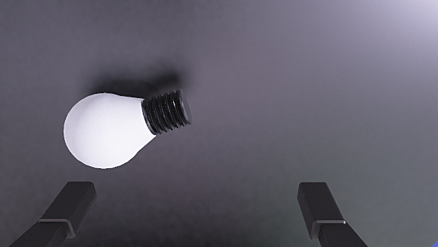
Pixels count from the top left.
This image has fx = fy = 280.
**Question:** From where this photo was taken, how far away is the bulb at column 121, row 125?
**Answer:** That's 6.6 in.

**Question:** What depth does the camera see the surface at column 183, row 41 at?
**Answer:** Close to 7.3 in.

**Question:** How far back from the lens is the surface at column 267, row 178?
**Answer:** Somewhere near 10.5 in.

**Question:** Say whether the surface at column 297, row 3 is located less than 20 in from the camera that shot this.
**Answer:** yes

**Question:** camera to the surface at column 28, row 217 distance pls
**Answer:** 10.1 in or so.

